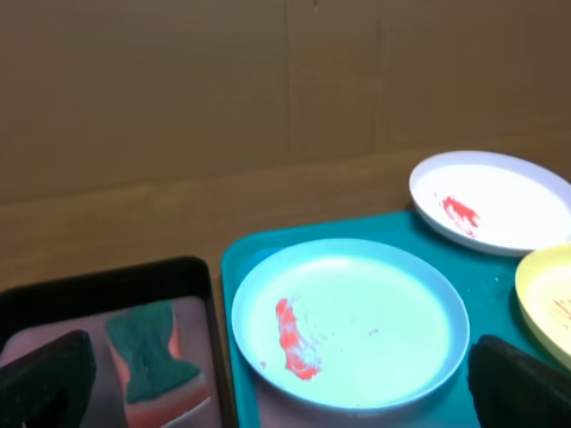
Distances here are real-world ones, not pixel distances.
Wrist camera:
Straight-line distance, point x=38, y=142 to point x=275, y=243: 362 mm.
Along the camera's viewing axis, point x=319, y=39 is 552 mm out.
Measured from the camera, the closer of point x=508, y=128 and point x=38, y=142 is point x=38, y=142.
